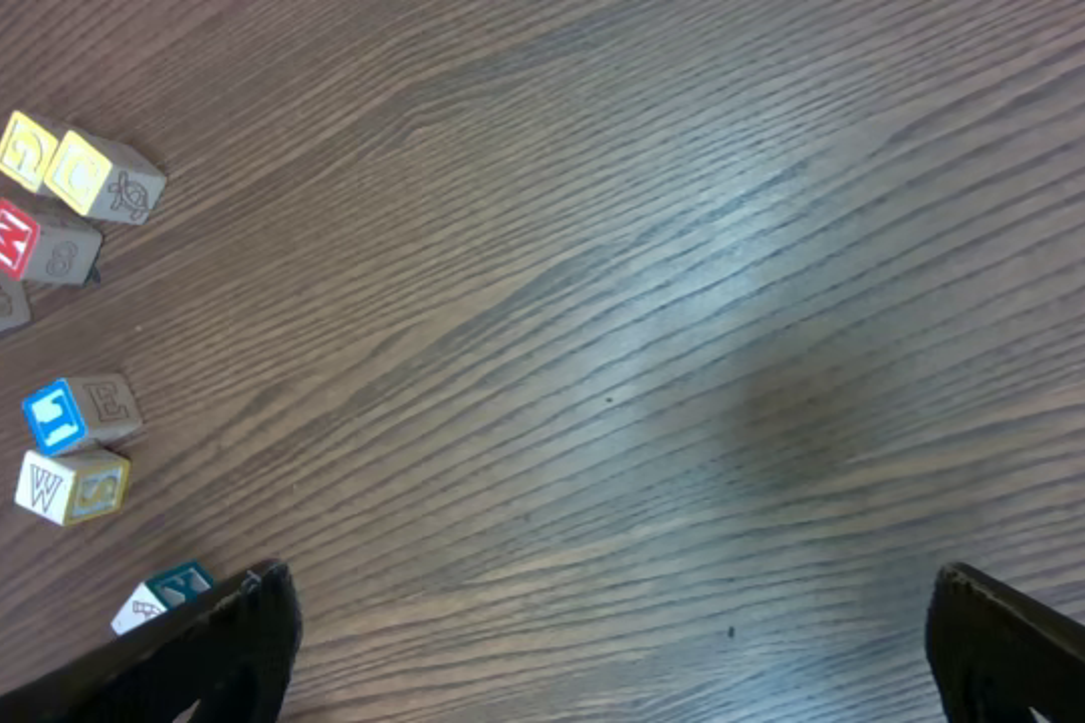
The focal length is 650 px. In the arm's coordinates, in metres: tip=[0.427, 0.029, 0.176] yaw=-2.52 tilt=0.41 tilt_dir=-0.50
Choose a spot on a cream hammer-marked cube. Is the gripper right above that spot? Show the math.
Cream hammer-marked cube: at (103, 179)
Where the gripper would land: (693, 418)
Gap right in the image: about -0.268 m
Gap up in the image: about 0.106 m
Image right, in the arm's axes = (cos(yaw), sin(yaw)) = (cos(-2.52), sin(-2.52)) = (-0.813, -0.582)
Image up, in the arm's axes = (-sin(yaw), cos(yaw)) = (0.582, -0.813)
Move = gap right * image right + gap up * image up = -0.268 * (-0.813, -0.582) + 0.106 * (0.582, -0.813) = (0.280, 0.070) m
Goal = tip + move = (0.427, 0.029) + (0.280, 0.070) = (0.707, 0.099) m
Length of the move = sqrt(0.280^2 + 0.070^2) = 0.289 m
Lined up (within 0.02 m)? 0.289 >= 0.02, so no
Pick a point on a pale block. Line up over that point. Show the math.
Pale block: at (41, 244)
Where the gripper would land: (693, 418)
Gap right in the image: about -0.309 m
Gap up in the image: about 0.077 m
Image right, in the arm's axes = (cos(yaw), sin(yaw)) = (cos(-2.52), sin(-2.52)) = (-0.813, -0.582)
Image up, in the arm's axes = (-sin(yaw), cos(yaw)) = (0.582, -0.813)
Move = gap right * image right + gap up * image up = -0.309 * (-0.813, -0.582) + 0.077 * (0.582, -0.813) = (0.296, 0.117) m
Goal = tip + move = (0.427, 0.029) + (0.296, 0.117) = (0.723, 0.146) m
Length of the move = sqrt(0.296^2 + 0.117^2) = 0.318 m
Lined up to begin with (within 0.02 m)? 0.318 >= 0.02, so no
